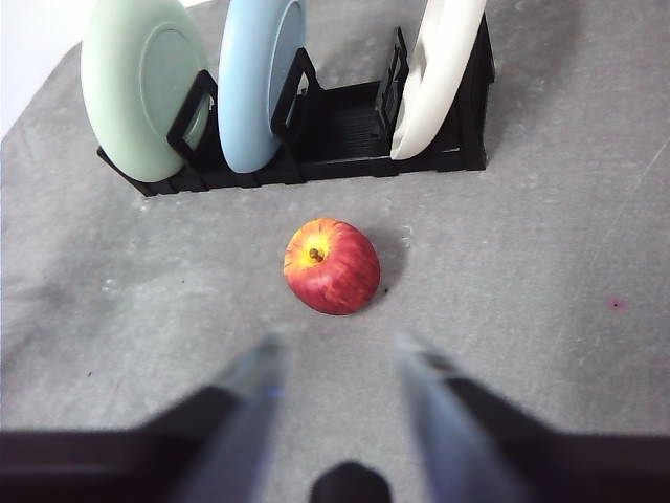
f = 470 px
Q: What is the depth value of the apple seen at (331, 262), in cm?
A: 33.5cm
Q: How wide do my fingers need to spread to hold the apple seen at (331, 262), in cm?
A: 7.6cm
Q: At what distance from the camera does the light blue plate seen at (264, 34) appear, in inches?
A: 13.9in
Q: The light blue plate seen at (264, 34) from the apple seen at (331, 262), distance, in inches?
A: 7.0in
